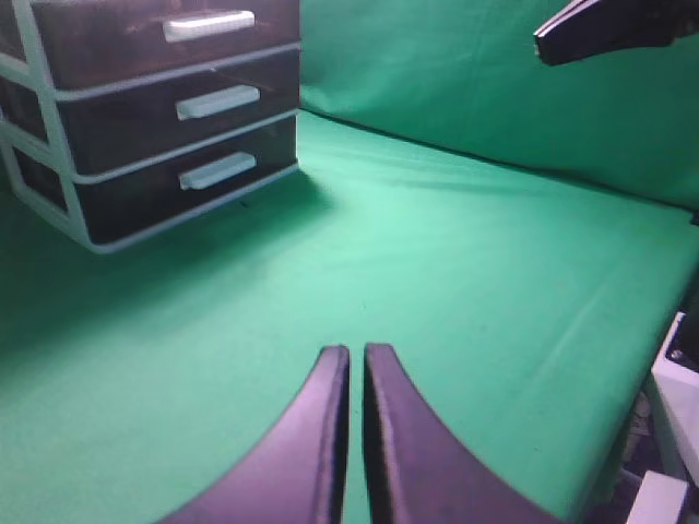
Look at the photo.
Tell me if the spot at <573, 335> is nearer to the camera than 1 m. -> Yep
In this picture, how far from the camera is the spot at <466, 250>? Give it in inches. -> 26.2 in
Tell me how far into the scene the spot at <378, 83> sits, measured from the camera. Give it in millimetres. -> 938 mm
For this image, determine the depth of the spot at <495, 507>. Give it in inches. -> 2.5 in
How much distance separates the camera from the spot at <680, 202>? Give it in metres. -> 0.767 m
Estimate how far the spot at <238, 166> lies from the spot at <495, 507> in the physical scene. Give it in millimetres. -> 686 mm
